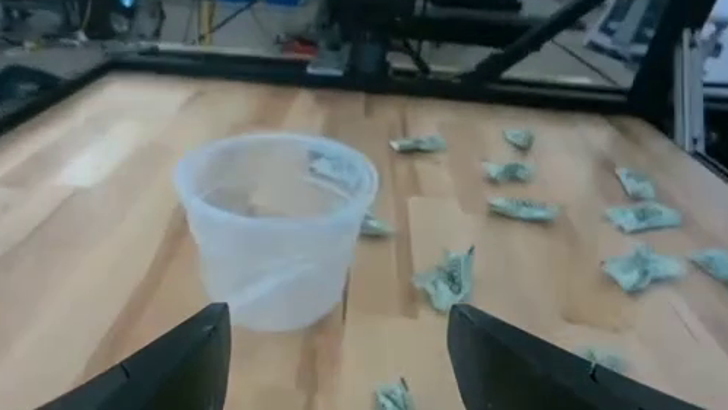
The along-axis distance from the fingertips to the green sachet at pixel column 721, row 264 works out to 20.3cm.
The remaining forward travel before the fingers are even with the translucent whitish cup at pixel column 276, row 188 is 19.3cm.
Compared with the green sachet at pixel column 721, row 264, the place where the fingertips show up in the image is lower.
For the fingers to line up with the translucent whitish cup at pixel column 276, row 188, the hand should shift 2.5cm left.
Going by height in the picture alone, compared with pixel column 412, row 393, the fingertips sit higher.
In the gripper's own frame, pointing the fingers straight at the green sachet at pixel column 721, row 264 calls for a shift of 28.1cm right and 6.9cm down.
